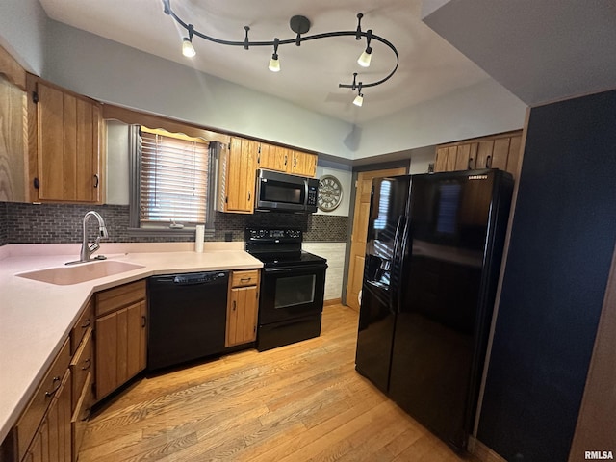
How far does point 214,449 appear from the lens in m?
1.47

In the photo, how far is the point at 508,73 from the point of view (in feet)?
3.90

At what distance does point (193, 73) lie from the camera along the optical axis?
2148mm

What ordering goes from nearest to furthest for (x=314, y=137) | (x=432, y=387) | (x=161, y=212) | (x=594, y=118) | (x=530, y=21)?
1. (x=530, y=21)
2. (x=594, y=118)
3. (x=432, y=387)
4. (x=161, y=212)
5. (x=314, y=137)

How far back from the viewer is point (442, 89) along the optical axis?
6.93 feet

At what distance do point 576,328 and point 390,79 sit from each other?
2042 mm

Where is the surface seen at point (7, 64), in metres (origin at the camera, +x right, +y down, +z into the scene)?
(-1.61, -0.89, 1.31)

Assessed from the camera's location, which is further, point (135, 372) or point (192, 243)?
point (192, 243)

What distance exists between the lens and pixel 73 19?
1.66 meters

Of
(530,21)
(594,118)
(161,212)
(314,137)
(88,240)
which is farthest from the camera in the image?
(314,137)

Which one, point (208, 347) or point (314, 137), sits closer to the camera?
point (208, 347)

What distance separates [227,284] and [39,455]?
4.65 ft

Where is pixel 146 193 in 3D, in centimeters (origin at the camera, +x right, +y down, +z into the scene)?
(-152, -35, 231)

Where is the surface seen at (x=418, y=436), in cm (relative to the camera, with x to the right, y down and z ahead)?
(76, 141, 168)

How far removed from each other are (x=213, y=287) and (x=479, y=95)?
8.85 ft

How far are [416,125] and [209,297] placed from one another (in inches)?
99.5

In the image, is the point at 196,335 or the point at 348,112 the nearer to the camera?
the point at 196,335

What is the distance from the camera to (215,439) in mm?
1533

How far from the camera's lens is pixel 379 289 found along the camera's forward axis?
203cm

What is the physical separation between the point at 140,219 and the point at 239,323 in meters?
1.35

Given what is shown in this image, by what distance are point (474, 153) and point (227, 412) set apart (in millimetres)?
2724

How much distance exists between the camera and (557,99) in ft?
4.33

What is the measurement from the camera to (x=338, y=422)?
1.74 m
